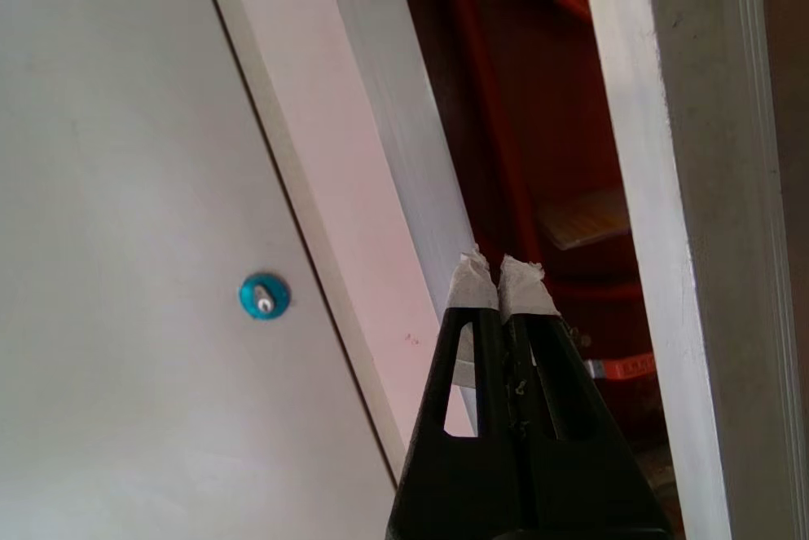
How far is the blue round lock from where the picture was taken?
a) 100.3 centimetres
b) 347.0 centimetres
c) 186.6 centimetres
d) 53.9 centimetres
d)
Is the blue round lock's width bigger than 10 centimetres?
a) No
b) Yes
a)
